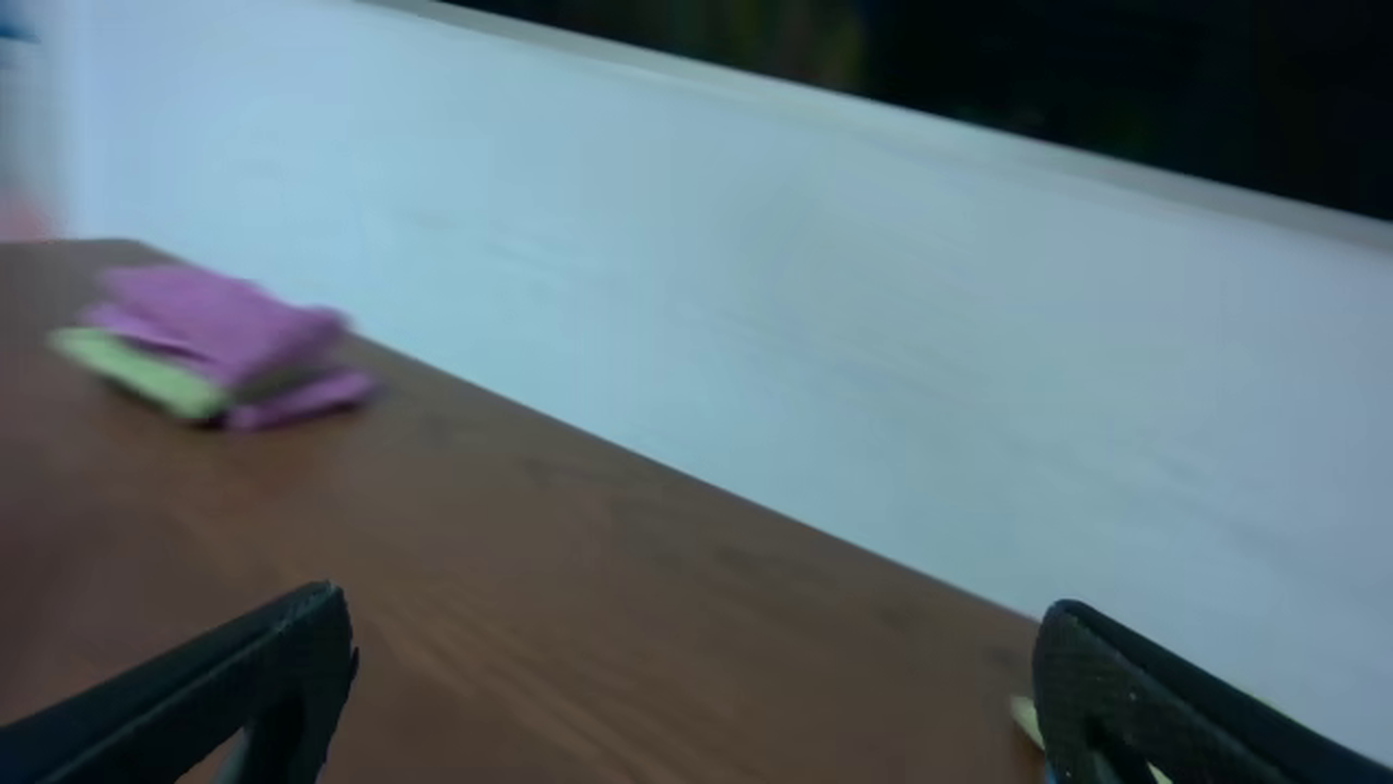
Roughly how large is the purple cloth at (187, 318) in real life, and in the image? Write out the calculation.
Actual span ≈ 16.6 cm
Opposite edges: (109, 292), (311, 359)
Span in the image = √((311 - 109)² + (359 - 292)²) = 213 px
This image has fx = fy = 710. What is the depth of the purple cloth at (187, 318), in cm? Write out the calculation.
Distance = focal length · actual span / span in the image = 710 · 16.6 / 213 = 55.3 cm
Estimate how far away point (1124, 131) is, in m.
0.629
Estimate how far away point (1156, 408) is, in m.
0.562
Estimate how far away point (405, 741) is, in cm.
35.2
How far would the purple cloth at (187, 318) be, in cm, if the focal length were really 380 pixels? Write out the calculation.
Distance = focal length · actual span / span in the image = 380 · 16.6 / 213 = 29.6 cm
